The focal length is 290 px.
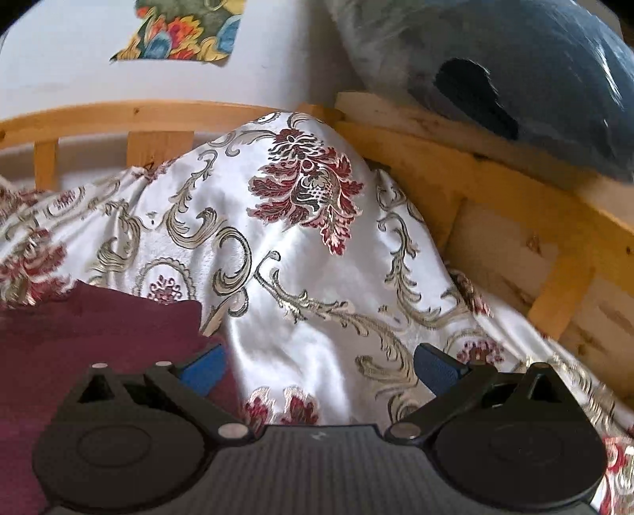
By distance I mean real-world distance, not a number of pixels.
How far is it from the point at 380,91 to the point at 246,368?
43.8 cm

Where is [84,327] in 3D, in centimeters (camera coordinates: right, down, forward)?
(-19.3, 4.2, 18.2)

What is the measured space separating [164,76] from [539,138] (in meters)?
0.580

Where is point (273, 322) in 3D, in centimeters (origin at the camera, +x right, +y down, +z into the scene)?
(-3.6, 3.5, 22.4)

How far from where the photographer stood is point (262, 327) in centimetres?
21.7

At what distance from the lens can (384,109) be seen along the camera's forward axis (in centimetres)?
42.9

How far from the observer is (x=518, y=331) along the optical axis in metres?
0.247

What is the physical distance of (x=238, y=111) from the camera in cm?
44.7

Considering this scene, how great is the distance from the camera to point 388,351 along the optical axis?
225mm

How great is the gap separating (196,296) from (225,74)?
17.93 inches

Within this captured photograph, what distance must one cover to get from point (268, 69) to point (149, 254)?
0.454 m

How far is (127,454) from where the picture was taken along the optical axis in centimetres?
4.2

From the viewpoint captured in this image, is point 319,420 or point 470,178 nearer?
point 319,420

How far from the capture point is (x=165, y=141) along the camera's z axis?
1.349 ft

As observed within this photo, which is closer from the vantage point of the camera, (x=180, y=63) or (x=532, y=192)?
(x=532, y=192)

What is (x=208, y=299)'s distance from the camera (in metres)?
0.252

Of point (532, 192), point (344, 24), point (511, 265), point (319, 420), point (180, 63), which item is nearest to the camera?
point (319, 420)

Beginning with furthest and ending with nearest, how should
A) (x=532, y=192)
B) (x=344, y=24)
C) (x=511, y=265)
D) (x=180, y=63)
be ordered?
(x=180, y=63)
(x=344, y=24)
(x=511, y=265)
(x=532, y=192)

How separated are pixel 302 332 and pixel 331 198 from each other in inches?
6.81

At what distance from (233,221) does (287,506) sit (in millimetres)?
284

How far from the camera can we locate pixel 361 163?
0.403 metres

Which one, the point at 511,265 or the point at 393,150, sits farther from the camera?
the point at 393,150

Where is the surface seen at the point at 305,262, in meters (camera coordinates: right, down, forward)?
(-0.013, -0.013, 0.272)
